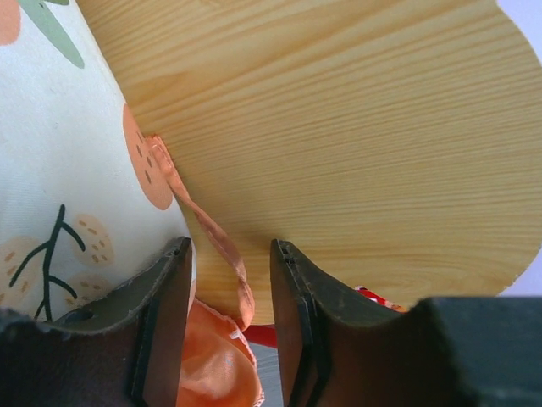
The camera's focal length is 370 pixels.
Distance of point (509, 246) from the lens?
roughly 12 centimetres
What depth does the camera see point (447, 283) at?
roughly 14 centimetres
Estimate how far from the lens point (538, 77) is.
roughly 10 centimetres
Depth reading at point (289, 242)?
roughly 14 centimetres
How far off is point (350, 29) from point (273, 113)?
roughly 3 centimetres
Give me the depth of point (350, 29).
roughly 10 centimetres
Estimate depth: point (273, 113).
roughly 12 centimetres
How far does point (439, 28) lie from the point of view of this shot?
roughly 10 centimetres
